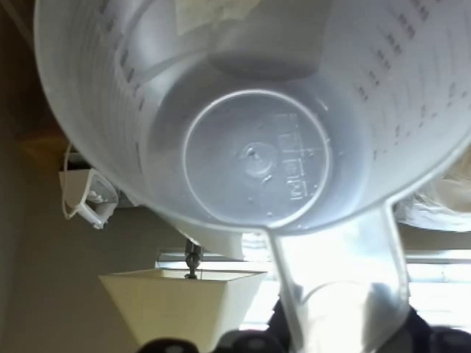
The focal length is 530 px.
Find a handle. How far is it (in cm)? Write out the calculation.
Pixel: (342, 264)
Edge pixels: (286, 316), (407, 285)
Apparent span = √((407 - 286)² + (316 - 285)²) = 125 px
True span ≈ 3.4 cm
Distance = focal length · true span / apparent span = 530 · 3.4 / 125 = 14.4 cm
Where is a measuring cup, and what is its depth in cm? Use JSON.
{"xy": [270, 101], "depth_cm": 22.5}
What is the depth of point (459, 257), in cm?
181.6
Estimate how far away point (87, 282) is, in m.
1.762
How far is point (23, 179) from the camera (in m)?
1.724
